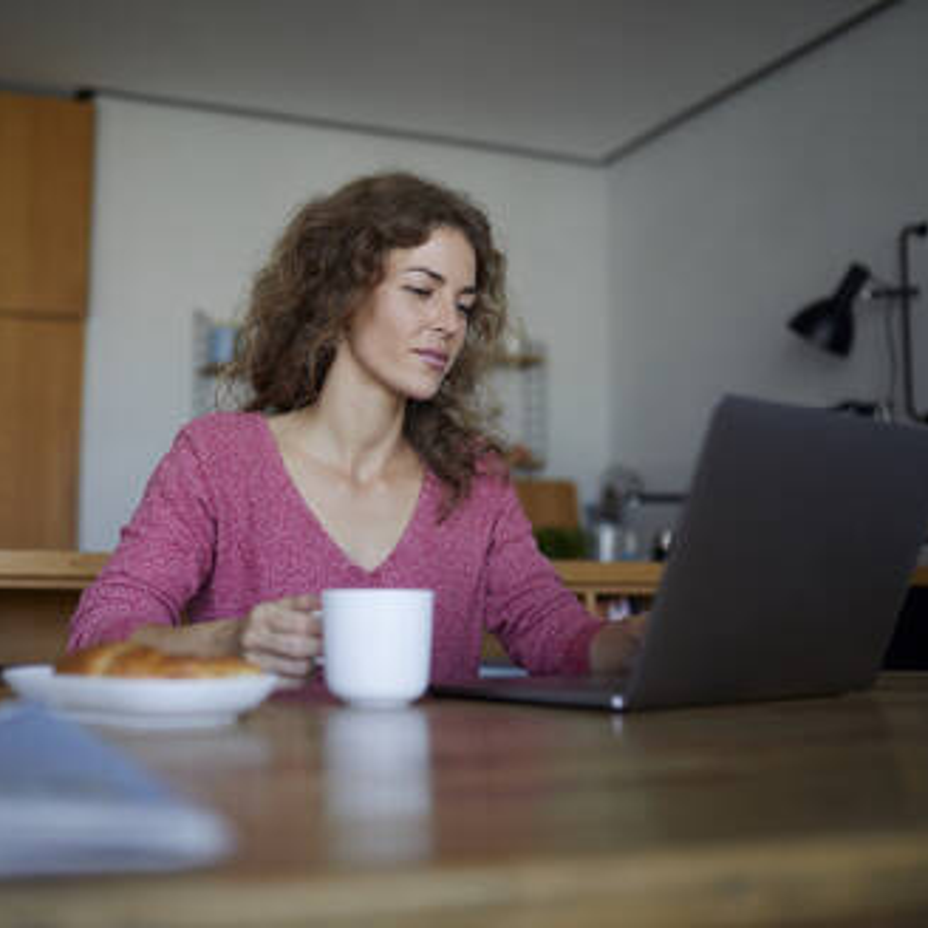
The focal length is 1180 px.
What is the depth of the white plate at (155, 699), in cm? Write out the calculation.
Edges: (2, 680), (275, 691)
Physical size ≈ 16.6 cm
Apparent size = √((275 - 2)² + (691 - 680)²) = 273 px
Distance = focal length × physical size / apparent size = 1180 × 16.6 / 273 = 71.8 cm
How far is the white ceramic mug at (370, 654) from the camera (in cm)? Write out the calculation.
Edges: (377, 588), (377, 705)
Physical size ≈ 8.6 cm
Apparent size = 705 - 588 = 117 px
Distance = focal length × physical size / apparent size = 1180 × 8.6 / 117 = 86.7 cm
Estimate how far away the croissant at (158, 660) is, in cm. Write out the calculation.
Edges: (59, 660), (258, 668)
Physical size ≈ 12.6 cm
Apparent size = √((258 - 59)² + (668 - 660)²) = 199 px
Distance = focal length × physical size / apparent size = 1180 × 12.6 / 199 = 74.7 cm
